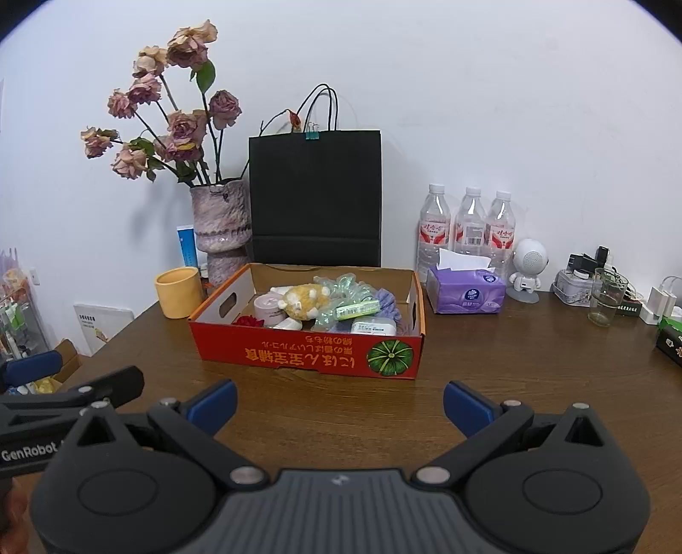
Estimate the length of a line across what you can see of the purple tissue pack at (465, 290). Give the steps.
True size ≈ 7.9 cm
Opposite edges: (464, 313), (467, 270)
Apparent size = √((467 - 464)² + (313 - 270)²) = 43 px
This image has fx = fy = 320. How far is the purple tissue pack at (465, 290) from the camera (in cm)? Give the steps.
Depth = focal length × true size / apparent size = 320 × 7.9 / 43 = 58.8 cm
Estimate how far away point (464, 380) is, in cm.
40.6
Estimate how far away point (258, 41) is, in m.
0.512
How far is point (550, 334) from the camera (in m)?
0.493
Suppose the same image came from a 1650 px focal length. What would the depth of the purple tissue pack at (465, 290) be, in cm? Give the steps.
Depth = focal length × true size / apparent size = 1650 × 7.9 / 43 = 303.1 cm
